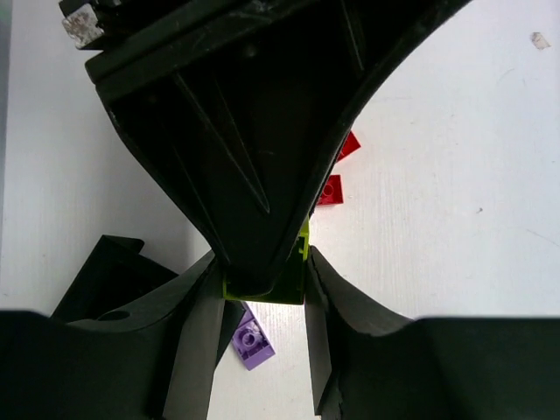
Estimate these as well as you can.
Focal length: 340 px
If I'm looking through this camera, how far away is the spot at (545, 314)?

44.1 centimetres

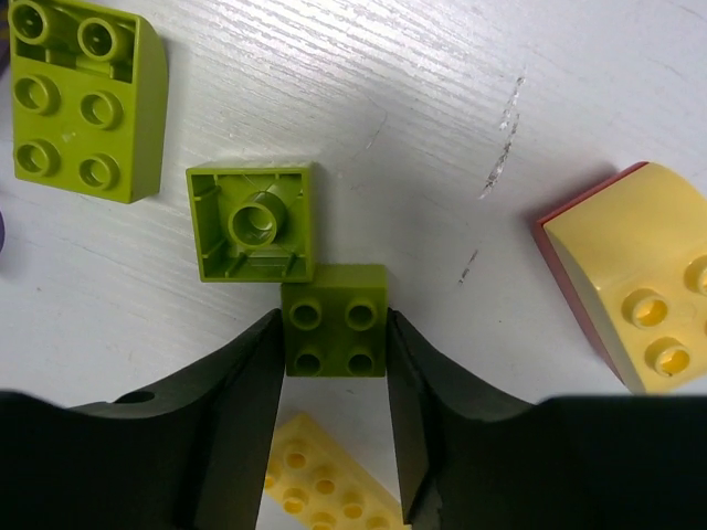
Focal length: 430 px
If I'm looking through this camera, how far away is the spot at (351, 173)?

13.4 centimetres

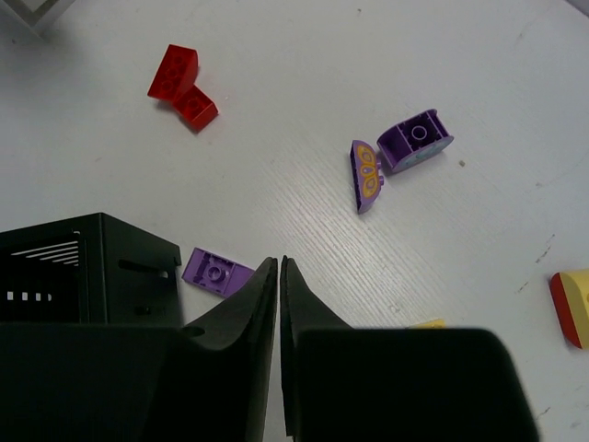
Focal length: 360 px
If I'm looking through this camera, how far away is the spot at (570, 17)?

38.0 centimetres

